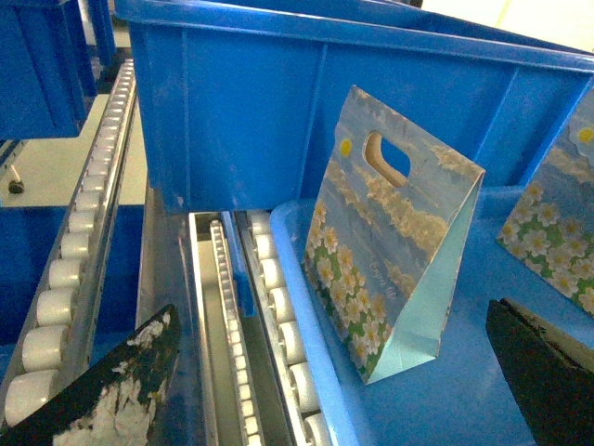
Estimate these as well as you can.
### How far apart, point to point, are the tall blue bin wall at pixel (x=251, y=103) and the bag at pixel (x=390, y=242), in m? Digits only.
0.159

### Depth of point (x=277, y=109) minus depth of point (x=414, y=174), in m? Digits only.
0.107

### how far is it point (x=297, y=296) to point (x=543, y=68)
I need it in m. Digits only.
0.322

